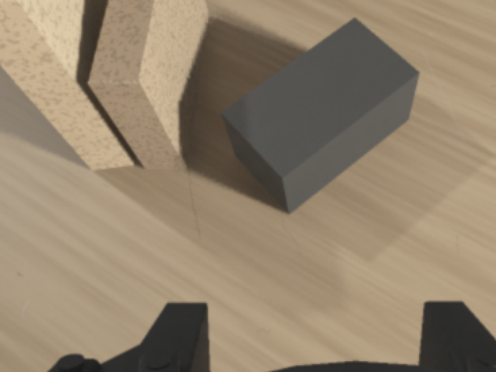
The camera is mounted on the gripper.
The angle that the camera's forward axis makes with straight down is 27 degrees.
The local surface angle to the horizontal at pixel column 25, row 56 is 90 degrees.
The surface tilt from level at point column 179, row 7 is 90 degrees.
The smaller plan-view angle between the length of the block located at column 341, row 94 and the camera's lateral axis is 38 degrees.
